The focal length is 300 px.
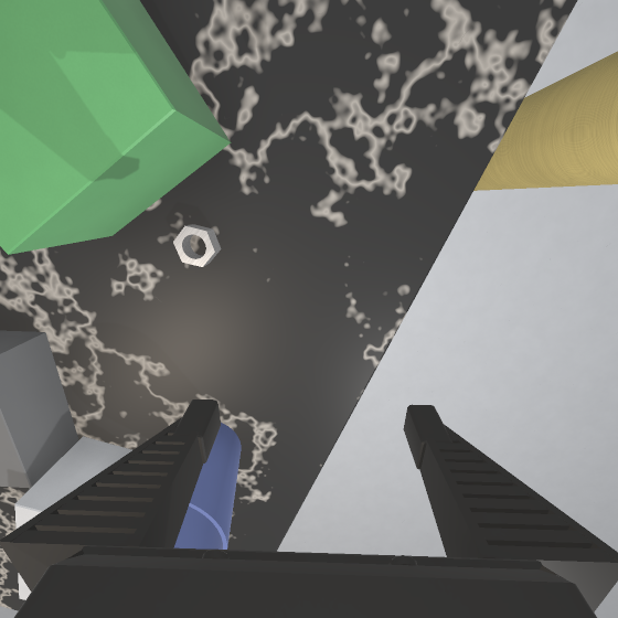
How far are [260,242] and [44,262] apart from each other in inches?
6.68

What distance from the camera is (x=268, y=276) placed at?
0.229 meters

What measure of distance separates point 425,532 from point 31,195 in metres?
1.705

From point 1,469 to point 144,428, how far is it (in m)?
0.100

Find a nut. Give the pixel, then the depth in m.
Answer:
(189, 252), 0.219 m

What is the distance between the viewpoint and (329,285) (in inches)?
9.03

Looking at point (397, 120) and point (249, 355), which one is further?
point (249, 355)

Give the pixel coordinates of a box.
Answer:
(91,120)

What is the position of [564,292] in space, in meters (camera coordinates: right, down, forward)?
(0.792, -0.050, 0.941)

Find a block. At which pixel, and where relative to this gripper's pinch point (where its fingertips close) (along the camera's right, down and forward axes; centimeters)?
(31, 409), offset (-22.4, 4.2, 13.3)

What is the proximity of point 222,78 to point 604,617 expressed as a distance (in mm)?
2565

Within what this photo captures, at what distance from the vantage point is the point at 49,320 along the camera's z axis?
251 mm

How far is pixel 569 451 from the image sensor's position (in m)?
1.147

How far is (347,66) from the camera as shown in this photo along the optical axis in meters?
0.182

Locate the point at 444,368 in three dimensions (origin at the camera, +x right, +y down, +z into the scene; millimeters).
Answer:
(468, 204, 1051)

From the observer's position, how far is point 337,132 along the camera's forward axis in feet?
0.638

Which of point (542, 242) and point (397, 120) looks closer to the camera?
point (397, 120)

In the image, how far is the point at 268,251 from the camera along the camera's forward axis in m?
0.223

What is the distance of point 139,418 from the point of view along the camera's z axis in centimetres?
28.2
